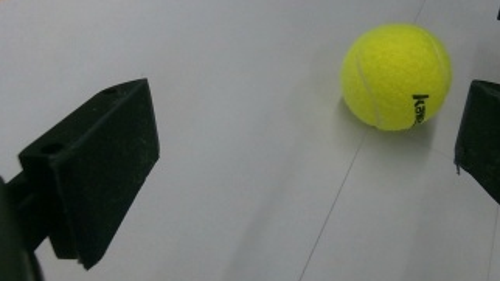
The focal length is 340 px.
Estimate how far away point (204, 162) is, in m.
0.206
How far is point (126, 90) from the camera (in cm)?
8.3
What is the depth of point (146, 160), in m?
0.088
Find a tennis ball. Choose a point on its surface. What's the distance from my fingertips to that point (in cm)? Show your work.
Where the fingertips would meet: at (300, 109), depth ≈ 10.8 cm
Tennis ball: at (396, 73), depth ≈ 18.4 cm
Forward = object depth - fingertip depth = 18.4 - 10.8 = 7.6 cm
Right of the fingertips ≈ 5.6 cm
Down from the fingertips ≈ -2.3 cm
Total distance = sqrt(forward^2 + right^2 + down^2) = sqrt(7.6^2 + 5.6^2 + (-2.3)^2) = 9.7 cm
